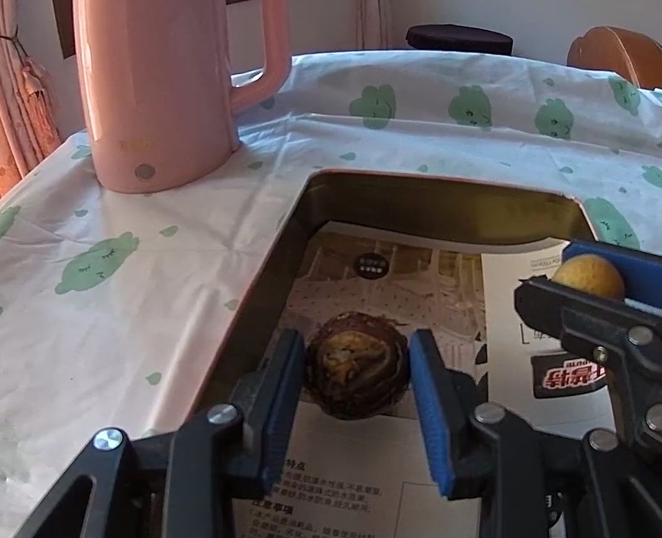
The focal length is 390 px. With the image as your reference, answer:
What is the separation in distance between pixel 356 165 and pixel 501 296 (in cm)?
16.3

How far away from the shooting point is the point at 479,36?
5.490 ft

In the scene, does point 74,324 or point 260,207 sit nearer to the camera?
point 74,324

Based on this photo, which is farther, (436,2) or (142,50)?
(436,2)

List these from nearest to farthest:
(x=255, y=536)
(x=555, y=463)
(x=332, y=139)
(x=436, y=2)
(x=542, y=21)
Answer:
(x=555, y=463)
(x=255, y=536)
(x=332, y=139)
(x=542, y=21)
(x=436, y=2)

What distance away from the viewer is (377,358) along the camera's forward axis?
0.380 feet

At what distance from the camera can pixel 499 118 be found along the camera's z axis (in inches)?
13.25

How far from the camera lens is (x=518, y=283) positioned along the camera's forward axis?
191mm

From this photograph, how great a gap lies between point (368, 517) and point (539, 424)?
7.9 centimetres

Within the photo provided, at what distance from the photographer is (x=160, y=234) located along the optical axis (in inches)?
9.65

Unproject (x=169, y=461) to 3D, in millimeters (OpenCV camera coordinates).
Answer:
(-33, 39, 66)

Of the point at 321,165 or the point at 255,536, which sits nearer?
the point at 255,536

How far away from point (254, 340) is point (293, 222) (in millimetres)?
60

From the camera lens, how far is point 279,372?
9.7 cm

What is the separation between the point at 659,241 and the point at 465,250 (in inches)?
6.43

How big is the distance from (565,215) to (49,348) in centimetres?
29.9

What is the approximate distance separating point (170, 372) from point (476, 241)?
18.1 cm

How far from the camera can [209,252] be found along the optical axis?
0.753ft

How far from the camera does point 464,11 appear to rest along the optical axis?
6.288 ft

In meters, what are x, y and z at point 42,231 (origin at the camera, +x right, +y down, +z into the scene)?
(-0.229, -0.025, 0.242)

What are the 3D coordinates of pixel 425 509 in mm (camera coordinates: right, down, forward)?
(32, 88, 118)

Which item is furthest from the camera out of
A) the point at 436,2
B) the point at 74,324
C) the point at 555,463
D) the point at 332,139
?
the point at 436,2

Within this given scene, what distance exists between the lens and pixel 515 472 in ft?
0.20
